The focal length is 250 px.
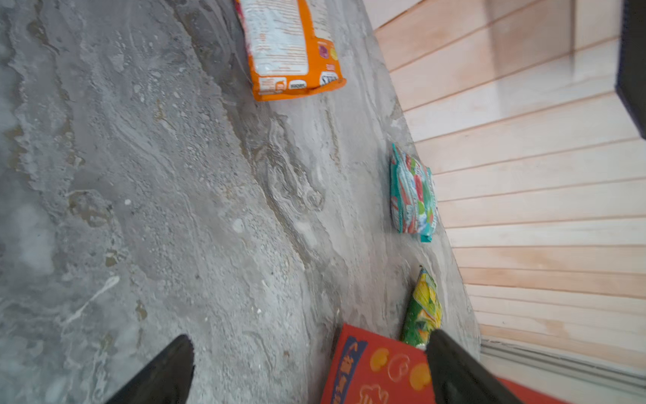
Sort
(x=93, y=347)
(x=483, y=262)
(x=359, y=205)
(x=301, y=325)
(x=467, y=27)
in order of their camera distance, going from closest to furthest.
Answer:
(x=93, y=347) → (x=301, y=325) → (x=359, y=205) → (x=467, y=27) → (x=483, y=262)

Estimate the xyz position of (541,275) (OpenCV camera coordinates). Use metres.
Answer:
(0.485, 0.151, 0.593)

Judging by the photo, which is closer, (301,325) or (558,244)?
(301,325)

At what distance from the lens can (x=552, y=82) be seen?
0.373 m

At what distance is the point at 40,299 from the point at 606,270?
2.632 ft

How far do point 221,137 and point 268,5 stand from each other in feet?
0.369

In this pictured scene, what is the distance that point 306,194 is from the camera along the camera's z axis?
269 mm

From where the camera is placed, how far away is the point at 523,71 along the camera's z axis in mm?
377

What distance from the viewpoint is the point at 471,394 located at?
0.071 meters

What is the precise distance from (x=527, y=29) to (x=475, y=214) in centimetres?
32.4

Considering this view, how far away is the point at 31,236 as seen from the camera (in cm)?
11.8

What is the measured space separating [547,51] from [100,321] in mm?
537

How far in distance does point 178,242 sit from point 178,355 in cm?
10.4

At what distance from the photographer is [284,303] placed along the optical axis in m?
0.235

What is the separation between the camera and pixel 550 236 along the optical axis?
0.526 m

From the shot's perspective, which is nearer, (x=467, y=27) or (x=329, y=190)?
(x=329, y=190)

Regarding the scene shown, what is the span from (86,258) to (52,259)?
0.044 ft

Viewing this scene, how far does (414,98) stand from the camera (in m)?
0.457

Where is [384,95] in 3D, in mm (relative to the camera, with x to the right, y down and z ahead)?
(99, -164, 424)

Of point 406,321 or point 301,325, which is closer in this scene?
point 301,325

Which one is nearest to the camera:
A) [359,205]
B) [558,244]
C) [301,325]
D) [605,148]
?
[301,325]

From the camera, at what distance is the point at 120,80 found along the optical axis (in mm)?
150

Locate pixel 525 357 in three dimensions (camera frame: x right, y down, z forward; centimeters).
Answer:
(58.3, 41.8, 76.9)
